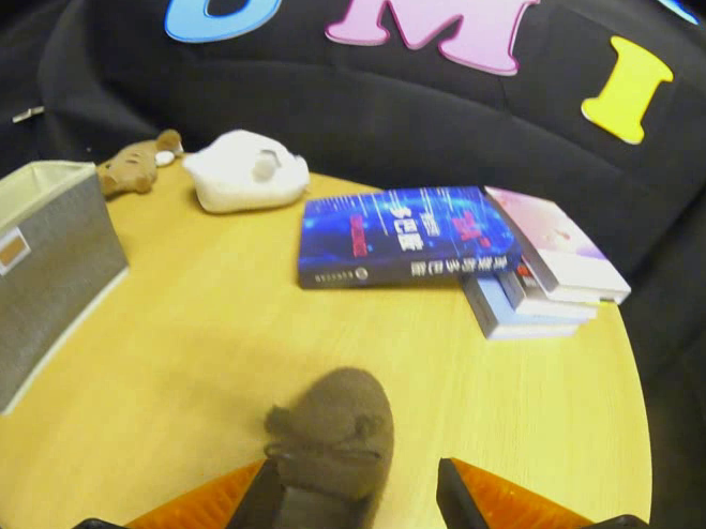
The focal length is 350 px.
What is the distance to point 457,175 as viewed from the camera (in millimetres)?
687

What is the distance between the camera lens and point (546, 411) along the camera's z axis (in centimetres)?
30.5

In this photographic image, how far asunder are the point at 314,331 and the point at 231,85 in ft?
2.154

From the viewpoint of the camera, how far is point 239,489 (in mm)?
97

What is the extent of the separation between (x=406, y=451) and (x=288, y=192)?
0.432 meters

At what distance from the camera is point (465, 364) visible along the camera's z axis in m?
0.350

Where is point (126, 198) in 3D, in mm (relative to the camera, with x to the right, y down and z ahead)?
(-417, -162, 552)

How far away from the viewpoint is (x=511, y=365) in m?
0.355

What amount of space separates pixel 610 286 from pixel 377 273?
0.309 meters

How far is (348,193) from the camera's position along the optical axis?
64.4 cm

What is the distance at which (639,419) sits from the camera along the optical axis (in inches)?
11.78

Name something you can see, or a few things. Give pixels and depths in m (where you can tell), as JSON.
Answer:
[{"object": "brown shoe", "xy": [328, 483], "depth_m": 0.190}, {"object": "grey storage box", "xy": [20, 302]}, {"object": "brown stuffed toy", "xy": [134, 168], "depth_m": 0.555}, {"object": "round wooden table", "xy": [186, 354], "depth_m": 0.314}, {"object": "books", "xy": [459, 247], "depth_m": 0.388}]

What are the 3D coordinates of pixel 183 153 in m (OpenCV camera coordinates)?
(-0.392, -0.316, 0.726)

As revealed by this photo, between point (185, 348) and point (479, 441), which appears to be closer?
point (479, 441)

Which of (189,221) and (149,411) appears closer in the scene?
(149,411)

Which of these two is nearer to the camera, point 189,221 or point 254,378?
point 254,378

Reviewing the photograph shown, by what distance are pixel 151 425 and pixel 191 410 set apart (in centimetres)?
4.3

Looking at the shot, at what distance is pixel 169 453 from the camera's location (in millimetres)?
226
